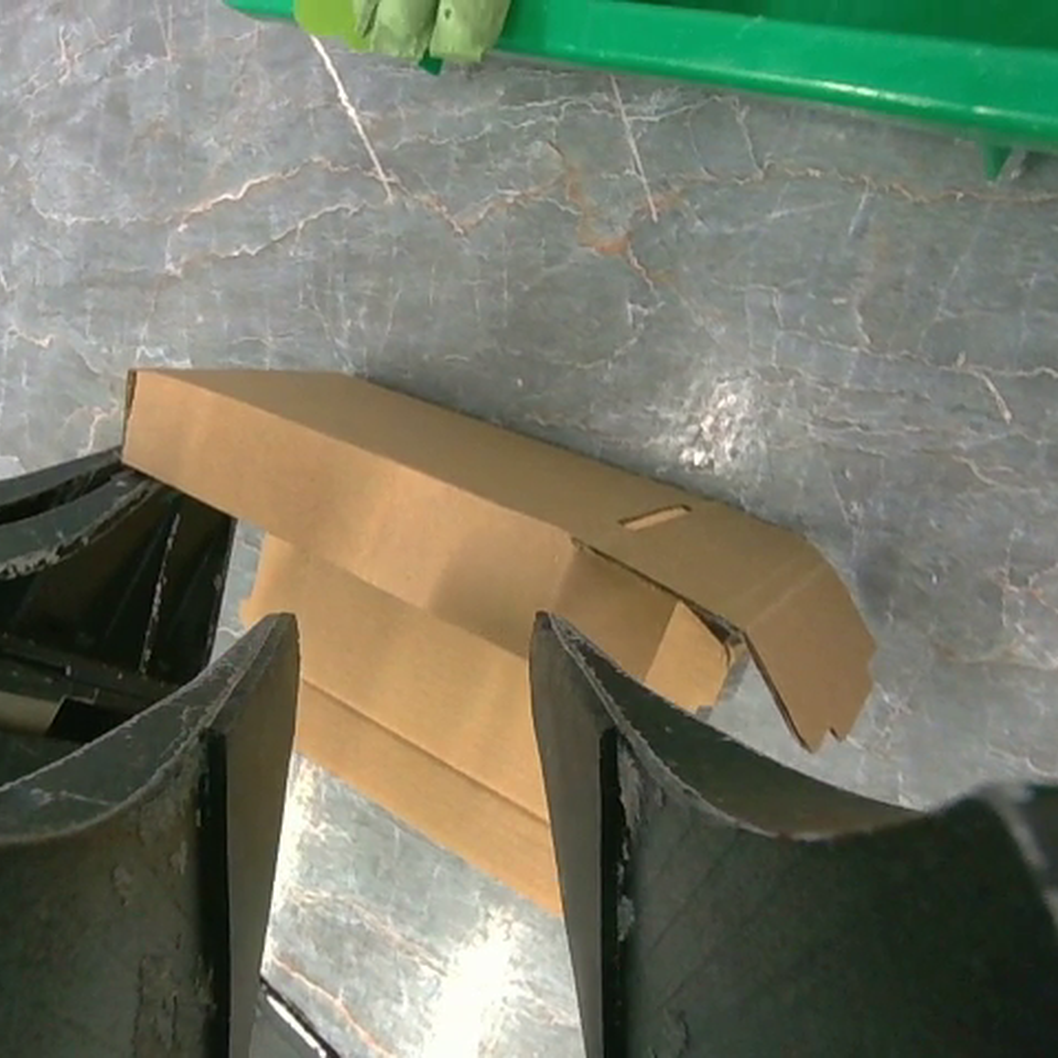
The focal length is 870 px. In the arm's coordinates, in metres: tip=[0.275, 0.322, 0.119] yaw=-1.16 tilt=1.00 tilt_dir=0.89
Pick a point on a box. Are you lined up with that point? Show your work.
Box: at (450, 532)
Where the gripper would land if it went straight down: (480, 620)
Offset right in the image ≈ -0.007 m
Offset up in the image ≈ 0.017 m
Image right, in the arm's axes = (cos(yaw), sin(yaw)) = (cos(-1.16), sin(-1.16)) = (0.399, -0.917)
Image up, in the arm's axes = (-sin(yaw), cos(yaw)) = (0.917, 0.399)
Move = offset right × image right + offset up × image up = -0.007 × (0.399, -0.917) + 0.017 × (0.917, 0.399) = (0.013, 0.013) m
New position = tip + move = (0.275, 0.322) + (0.013, 0.013) = (0.288, 0.335) m
Distance to move = √(0.013² + 0.013²) = 0.018 m
Lined up (within 0.02 m)? 0.018 < 0.02, so yes
